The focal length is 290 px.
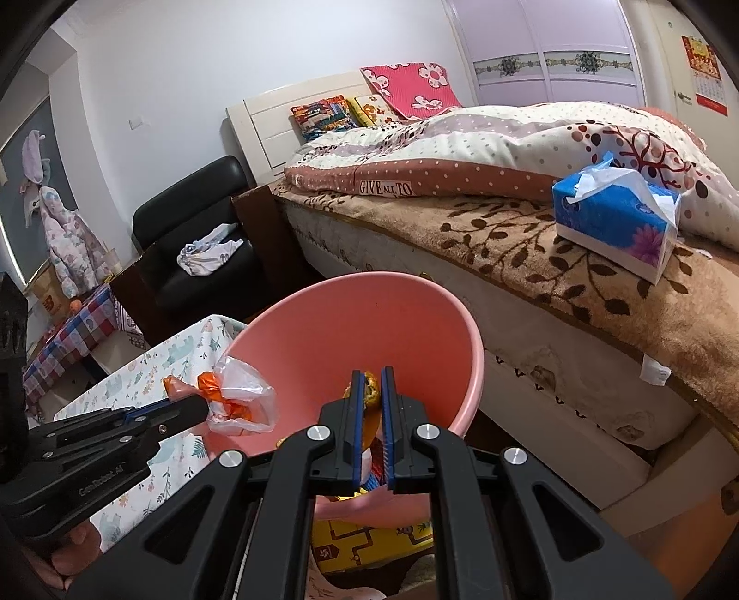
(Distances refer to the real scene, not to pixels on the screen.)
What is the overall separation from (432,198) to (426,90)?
2.044 metres

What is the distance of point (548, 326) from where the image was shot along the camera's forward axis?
0.286m

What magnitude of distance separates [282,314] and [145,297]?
3.886 ft

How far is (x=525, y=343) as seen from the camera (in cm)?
33.4

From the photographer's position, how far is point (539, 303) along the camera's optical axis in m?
0.268

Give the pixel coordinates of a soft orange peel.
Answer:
[370,387]

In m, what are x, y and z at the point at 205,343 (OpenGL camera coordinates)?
(-0.215, -0.051, -0.322)

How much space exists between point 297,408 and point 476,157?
41.5cm

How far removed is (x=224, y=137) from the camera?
1.458 meters

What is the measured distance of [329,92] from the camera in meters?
1.534

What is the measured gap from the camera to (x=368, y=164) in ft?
1.950

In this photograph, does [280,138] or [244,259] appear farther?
[280,138]

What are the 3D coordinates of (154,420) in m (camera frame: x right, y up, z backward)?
(-0.114, -0.061, -0.108)

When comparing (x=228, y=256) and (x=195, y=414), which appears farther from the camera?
(x=228, y=256)

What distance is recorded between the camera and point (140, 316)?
3.326 feet

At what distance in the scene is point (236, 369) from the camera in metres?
0.162

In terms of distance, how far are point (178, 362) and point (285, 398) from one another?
171 mm

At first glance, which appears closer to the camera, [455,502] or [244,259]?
[455,502]
